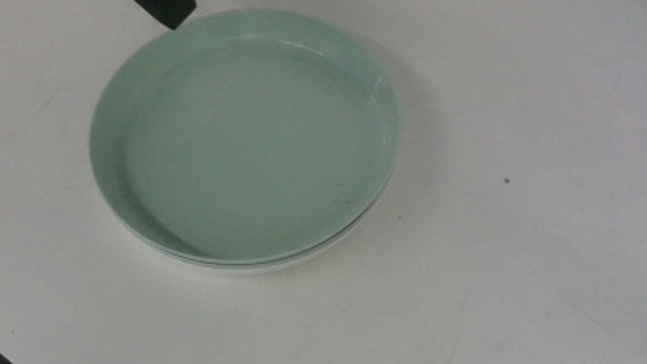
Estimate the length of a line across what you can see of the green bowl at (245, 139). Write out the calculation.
Actual size ~ 18.4 cm
Edges: (90, 137), (397, 137)
Apparent size = 397 - 90 = 307 px
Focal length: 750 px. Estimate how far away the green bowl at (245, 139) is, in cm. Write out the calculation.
Distance from the camera = focal length * actual size / apparent size = 750 * 18.4 / 307 = 45.0 cm
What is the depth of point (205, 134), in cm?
47.0
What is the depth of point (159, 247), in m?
0.424
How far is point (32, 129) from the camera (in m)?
0.495
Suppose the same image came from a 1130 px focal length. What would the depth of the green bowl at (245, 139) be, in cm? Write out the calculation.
Distance from the camera = focal length * actual size / apparent size = 1130 * 18.4 / 307 = 67.7 cm
